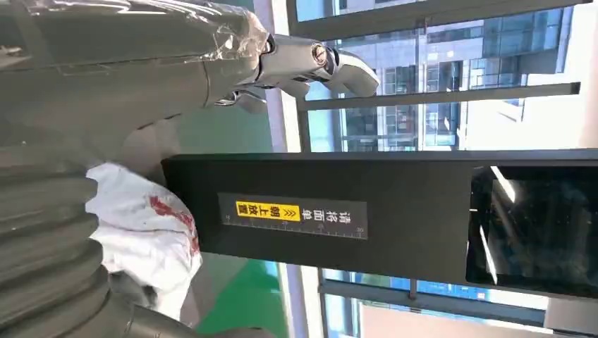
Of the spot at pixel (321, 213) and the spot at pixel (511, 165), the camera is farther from the spot at pixel (321, 213).
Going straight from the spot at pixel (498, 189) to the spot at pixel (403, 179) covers 9 cm.
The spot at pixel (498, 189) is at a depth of 30 cm.
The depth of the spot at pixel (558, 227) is 29 cm.
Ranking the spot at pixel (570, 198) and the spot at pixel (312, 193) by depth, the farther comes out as the spot at pixel (312, 193).
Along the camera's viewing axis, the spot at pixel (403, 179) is 33 cm out.
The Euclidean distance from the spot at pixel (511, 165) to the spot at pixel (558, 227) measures 8 cm.
